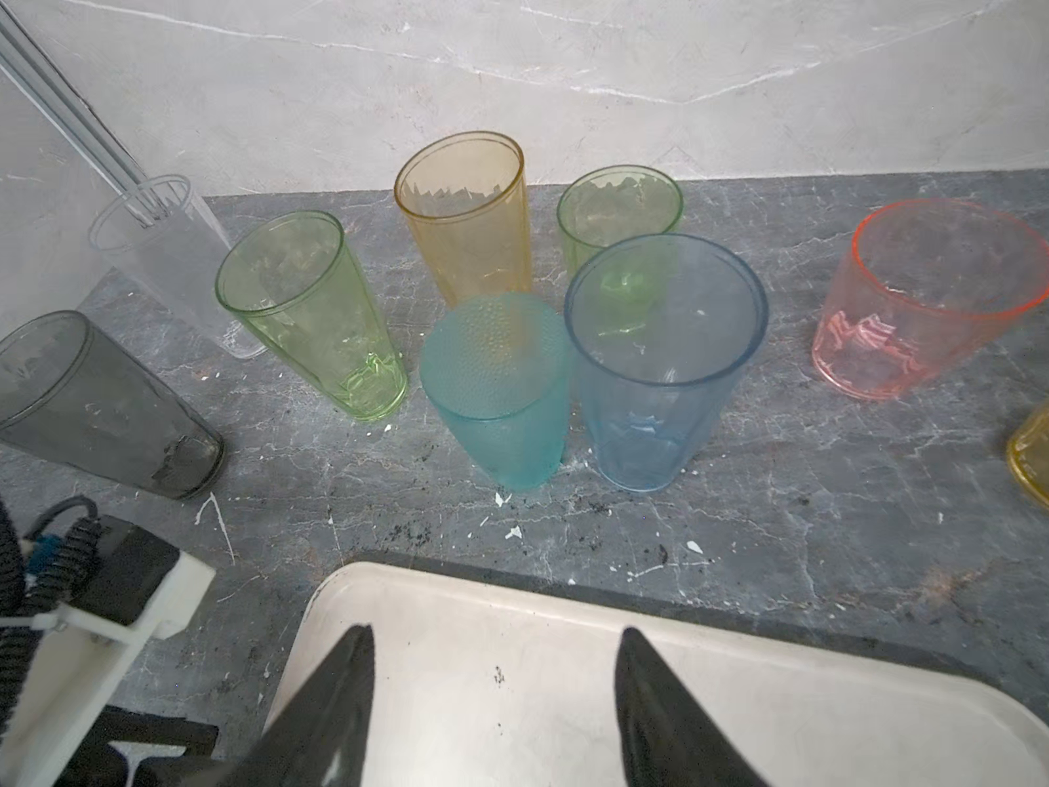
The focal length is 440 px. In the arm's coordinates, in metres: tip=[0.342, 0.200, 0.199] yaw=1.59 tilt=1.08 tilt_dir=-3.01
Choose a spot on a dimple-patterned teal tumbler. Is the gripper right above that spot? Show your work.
Dimple-patterned teal tumbler: pixel (496, 348)
Spot straight below the gripper: (554, 690)
Offset right in the image ~ -0.009 m
Offset up in the image ~ 0.138 m
Image right, in the arm's axes = (cos(yaw), sin(yaw)) = (cos(1.59), sin(1.59)) = (-0.019, 1.000)
Image up, in the arm's axes = (-sin(yaw), cos(yaw)) = (-1.000, -0.019)
Move = offset right * image right + offset up * image up = -0.009 * (-0.019, 1.000) + 0.138 * (-1.000, -0.019) = (-0.138, -0.012) m
Target = tip + move = (0.342, 0.200) + (-0.138, -0.012) = (0.204, 0.188) m
Length of the move = sqrt((-0.138)**2 + (-0.012)**2) = 0.139 m
Lined up (within 0.02 m)? 0.139 >= 0.02, so no
